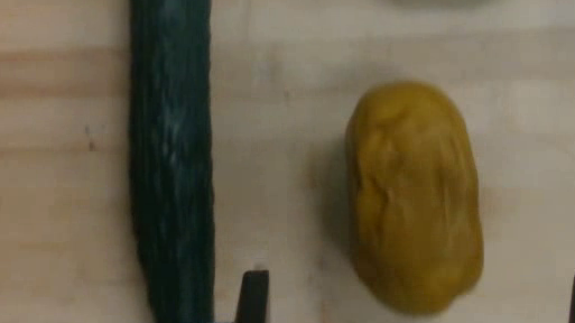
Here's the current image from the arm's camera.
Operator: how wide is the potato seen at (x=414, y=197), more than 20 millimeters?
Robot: yes
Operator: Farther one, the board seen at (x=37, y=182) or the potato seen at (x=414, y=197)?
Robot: board
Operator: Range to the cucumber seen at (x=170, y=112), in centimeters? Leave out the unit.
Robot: 28.1
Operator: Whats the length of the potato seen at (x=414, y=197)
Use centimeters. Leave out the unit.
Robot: 9.5
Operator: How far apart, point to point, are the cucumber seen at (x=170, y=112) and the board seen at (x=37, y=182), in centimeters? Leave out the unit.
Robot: 8.4
